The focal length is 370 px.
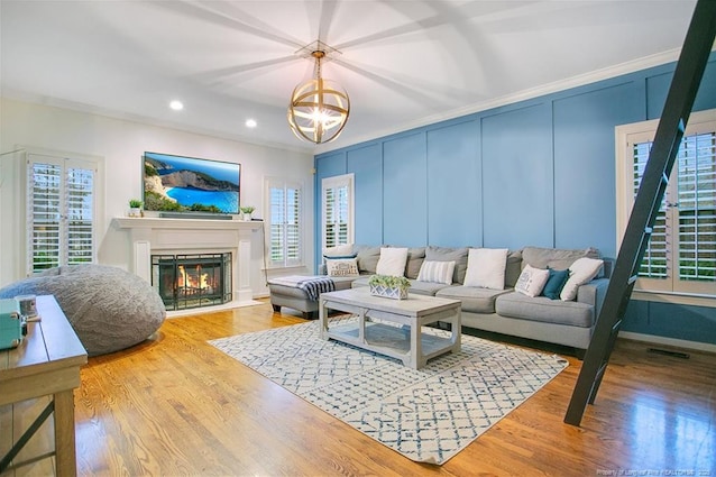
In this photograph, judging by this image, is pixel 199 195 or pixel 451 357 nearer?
pixel 451 357

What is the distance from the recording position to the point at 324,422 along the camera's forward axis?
2.21 meters

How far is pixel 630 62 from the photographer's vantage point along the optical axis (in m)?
3.72

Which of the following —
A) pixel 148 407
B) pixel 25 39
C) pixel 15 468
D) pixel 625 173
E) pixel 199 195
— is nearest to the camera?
pixel 15 468

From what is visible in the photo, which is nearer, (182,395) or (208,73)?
(182,395)

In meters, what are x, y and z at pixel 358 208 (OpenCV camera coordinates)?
(0.01, -0.54, 6.62)

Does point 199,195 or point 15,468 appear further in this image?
point 199,195

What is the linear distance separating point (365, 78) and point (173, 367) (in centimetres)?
339

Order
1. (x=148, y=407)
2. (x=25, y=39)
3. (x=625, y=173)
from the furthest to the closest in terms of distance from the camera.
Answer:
1. (x=625, y=173)
2. (x=25, y=39)
3. (x=148, y=407)

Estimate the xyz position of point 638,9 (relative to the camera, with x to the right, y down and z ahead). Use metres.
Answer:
(2.15, -1.76, 2.86)

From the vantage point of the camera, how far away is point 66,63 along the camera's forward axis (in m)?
3.65

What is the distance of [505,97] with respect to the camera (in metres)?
4.64

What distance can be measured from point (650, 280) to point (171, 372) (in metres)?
4.44

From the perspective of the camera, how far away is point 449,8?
2814mm

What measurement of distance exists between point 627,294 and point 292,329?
10.6 feet

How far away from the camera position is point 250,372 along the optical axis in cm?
300

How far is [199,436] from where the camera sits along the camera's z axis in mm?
2058

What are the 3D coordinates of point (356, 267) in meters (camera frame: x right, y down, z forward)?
(-0.03, 0.45, 5.72)

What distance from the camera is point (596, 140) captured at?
4015 mm

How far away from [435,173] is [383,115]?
1137mm

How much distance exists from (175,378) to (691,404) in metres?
3.55

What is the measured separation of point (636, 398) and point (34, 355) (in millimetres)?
3215

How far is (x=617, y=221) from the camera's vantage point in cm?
384
